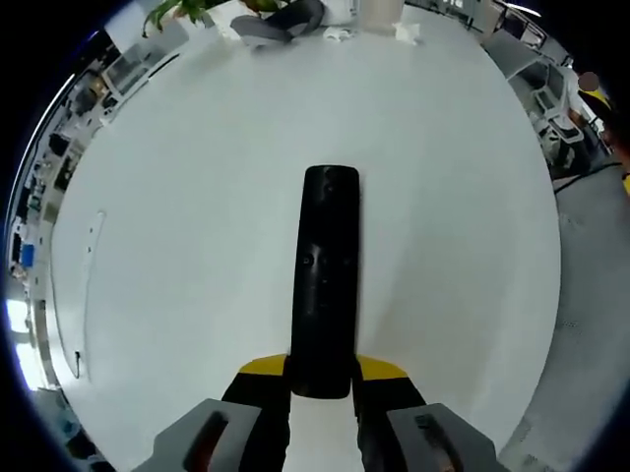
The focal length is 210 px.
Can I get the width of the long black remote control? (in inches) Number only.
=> 1.4
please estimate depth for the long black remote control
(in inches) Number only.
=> 4.0
